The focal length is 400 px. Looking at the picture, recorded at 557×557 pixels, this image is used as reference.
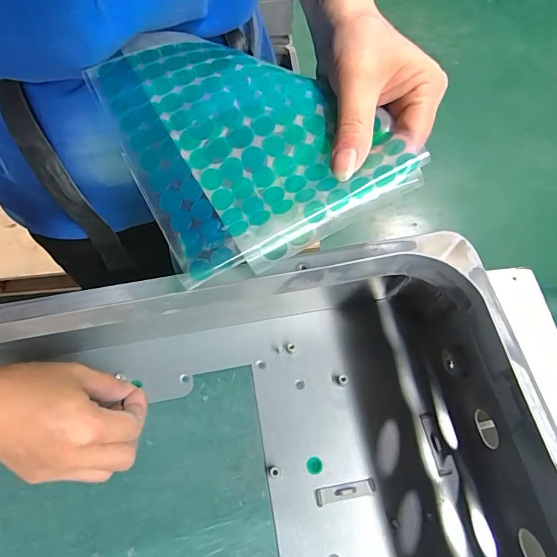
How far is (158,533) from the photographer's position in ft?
0.920

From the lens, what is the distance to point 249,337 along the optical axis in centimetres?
33.5

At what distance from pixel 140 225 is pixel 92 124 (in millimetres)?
116

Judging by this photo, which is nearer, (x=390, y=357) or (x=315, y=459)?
(x=315, y=459)

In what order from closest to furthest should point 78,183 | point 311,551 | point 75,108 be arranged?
1. point 311,551
2. point 75,108
3. point 78,183

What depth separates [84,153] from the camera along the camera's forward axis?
34.1 centimetres

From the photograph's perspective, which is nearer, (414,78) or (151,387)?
(414,78)

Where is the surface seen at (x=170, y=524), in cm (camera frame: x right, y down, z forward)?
(-7.7, 17.5, 28.3)

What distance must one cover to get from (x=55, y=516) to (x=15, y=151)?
0.947ft

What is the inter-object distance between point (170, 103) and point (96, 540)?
11.67 inches

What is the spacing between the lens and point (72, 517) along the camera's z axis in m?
0.285

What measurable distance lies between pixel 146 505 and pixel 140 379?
9.1cm

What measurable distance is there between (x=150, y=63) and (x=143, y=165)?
0.067 metres

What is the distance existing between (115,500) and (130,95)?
277 millimetres

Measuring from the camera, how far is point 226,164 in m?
0.222

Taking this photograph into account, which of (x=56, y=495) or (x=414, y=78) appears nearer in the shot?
(x=414, y=78)

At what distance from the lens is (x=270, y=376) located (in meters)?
0.324

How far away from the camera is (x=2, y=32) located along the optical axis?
20.2 cm

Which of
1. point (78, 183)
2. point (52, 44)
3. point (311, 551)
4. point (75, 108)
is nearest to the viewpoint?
point (52, 44)

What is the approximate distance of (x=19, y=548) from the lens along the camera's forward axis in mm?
276

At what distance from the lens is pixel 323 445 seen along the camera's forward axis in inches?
11.84

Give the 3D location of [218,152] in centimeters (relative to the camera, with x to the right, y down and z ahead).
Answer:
(-3.3, -7.0, 22.2)

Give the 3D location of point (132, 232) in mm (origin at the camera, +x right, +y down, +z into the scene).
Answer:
(-156, -50, 425)
